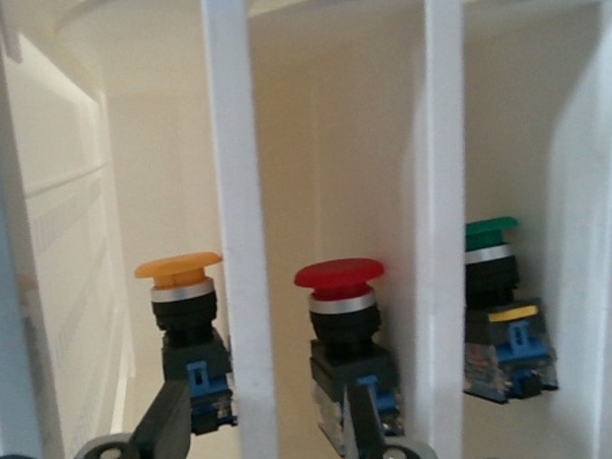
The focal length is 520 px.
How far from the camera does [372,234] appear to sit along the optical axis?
0.734ft

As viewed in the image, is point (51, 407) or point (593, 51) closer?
point (51, 407)

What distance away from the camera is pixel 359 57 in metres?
0.21

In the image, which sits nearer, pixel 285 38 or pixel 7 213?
pixel 7 213

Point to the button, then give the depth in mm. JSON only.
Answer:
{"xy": [185, 334], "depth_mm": 206}

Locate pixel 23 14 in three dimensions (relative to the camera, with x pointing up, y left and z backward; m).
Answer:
(0.065, 0.086, -0.156)

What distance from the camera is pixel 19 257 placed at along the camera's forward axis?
13.0 centimetres

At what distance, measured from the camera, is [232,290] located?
14.8cm

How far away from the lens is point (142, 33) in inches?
7.72

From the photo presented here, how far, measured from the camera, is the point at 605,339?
0.19 m

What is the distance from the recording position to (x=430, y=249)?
170mm

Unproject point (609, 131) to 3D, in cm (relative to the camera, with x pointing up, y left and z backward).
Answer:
(3.4, -10.5, -18.1)

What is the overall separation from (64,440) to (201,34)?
0.15 metres

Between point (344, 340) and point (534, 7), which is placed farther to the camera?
point (344, 340)

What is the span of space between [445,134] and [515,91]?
81 millimetres

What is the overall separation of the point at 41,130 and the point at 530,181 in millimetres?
196

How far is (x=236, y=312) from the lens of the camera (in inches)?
5.86

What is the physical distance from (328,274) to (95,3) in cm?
12.6
